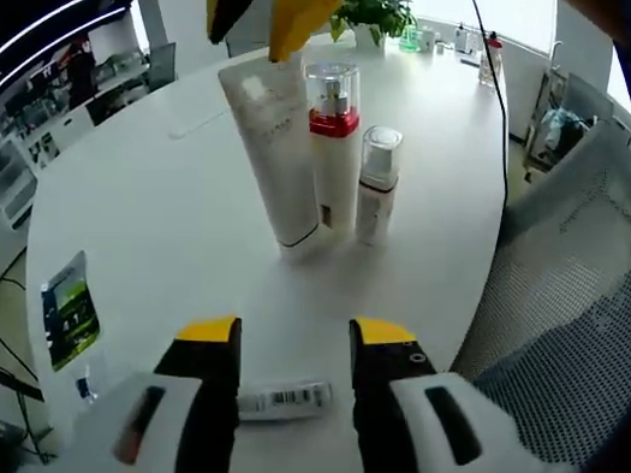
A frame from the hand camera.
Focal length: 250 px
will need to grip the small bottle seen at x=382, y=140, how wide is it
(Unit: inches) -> roughly 1.1 in
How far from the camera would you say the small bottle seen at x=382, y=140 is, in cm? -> roughly 17.2 cm
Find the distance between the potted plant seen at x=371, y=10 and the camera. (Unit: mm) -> roughly 761 mm
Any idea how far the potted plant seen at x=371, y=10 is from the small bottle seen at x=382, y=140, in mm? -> roughly 977 mm
